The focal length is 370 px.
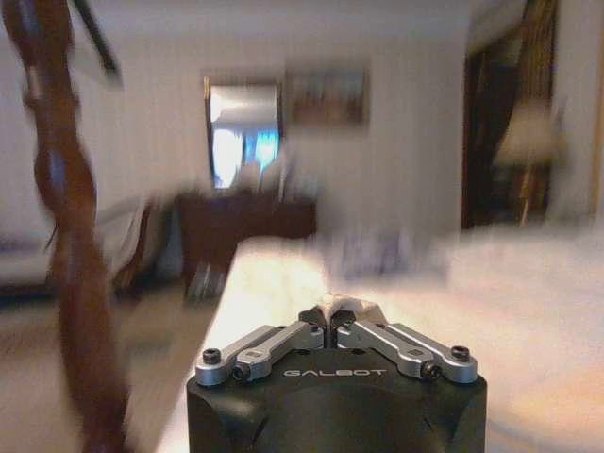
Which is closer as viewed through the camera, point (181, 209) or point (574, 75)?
point (574, 75)

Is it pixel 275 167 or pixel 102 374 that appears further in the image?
pixel 275 167

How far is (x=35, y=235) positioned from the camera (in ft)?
11.271

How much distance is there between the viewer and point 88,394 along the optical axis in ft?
1.945

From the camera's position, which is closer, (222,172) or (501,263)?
(501,263)

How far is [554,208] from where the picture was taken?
8.434ft

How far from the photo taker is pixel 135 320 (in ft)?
8.681

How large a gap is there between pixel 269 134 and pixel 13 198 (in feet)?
7.935

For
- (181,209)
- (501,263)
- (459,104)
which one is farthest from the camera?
(459,104)

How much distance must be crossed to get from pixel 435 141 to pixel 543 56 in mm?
1238

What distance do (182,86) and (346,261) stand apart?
9.587 ft

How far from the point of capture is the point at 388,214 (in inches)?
148.51

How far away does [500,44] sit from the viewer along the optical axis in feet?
10.163

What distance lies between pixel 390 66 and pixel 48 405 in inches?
143.96

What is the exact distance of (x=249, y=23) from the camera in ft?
11.144

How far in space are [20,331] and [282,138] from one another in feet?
8.381

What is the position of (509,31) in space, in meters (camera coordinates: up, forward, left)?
(1.613, 2.969, -1.670)

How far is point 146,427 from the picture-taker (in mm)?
1473

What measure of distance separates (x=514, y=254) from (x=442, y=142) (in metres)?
2.577

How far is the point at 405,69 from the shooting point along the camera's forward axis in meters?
3.608

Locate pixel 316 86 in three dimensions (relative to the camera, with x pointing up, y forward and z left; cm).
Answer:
(138.3, 353.7, -13.5)

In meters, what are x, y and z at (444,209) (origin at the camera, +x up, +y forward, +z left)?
(0.229, 3.822, -1.460)

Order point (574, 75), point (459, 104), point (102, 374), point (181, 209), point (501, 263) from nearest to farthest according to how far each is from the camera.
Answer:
point (102, 374), point (501, 263), point (574, 75), point (181, 209), point (459, 104)
